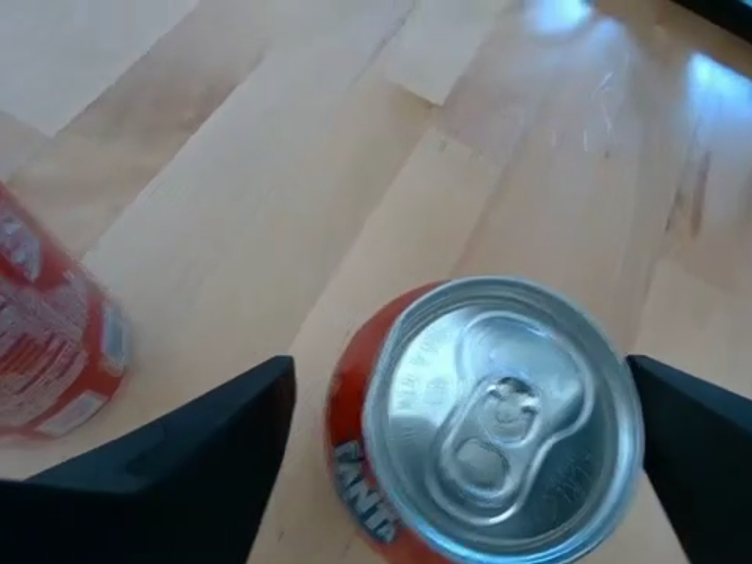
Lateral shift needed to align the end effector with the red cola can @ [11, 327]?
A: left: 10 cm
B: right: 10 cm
A: left: 10 cm

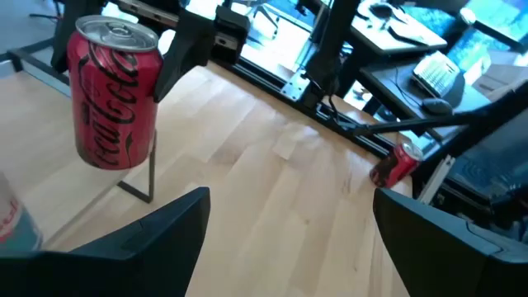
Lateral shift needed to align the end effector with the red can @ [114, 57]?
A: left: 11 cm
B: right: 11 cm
A: left: 11 cm

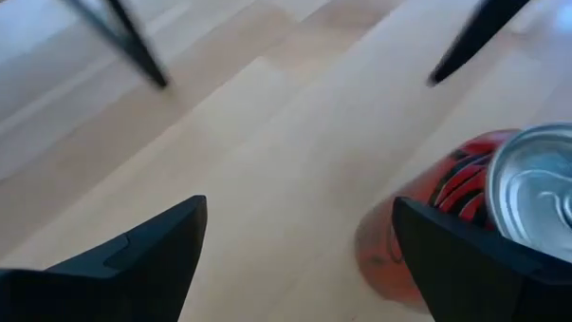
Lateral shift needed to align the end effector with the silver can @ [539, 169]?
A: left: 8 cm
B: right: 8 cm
B: right: 8 cm

